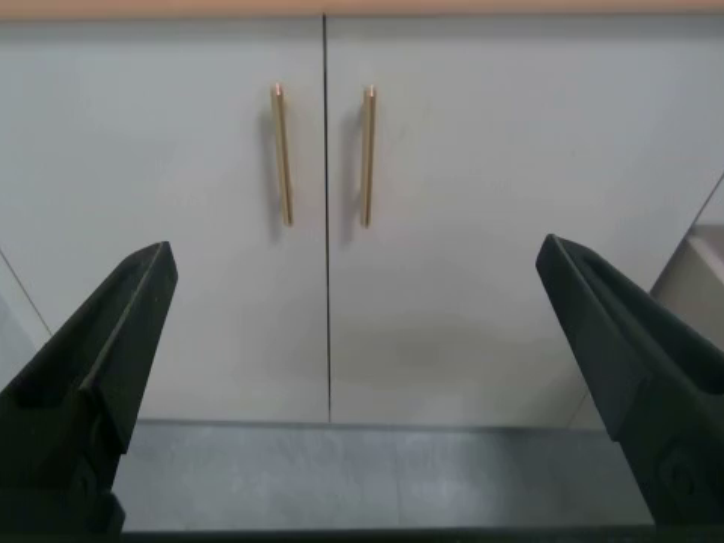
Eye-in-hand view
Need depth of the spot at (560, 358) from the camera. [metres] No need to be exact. I'd estimate 0.72 metres.
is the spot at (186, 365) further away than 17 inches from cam Yes
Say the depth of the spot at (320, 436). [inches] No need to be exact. Approximately 37 inches.
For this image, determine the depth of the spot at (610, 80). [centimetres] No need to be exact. About 42 centimetres from the camera.
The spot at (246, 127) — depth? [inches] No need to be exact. I'd estimate 17 inches.
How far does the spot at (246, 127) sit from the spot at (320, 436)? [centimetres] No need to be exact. They're about 67 centimetres apart.
